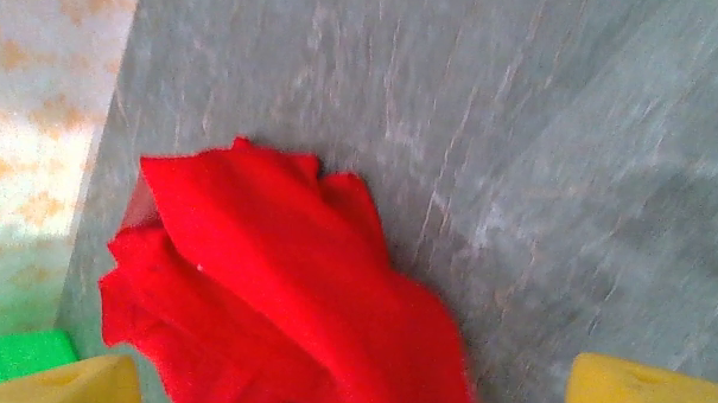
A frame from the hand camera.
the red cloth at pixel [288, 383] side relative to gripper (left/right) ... left
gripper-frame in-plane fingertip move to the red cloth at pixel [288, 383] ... 1.4 inches to the left and 5.7 inches down
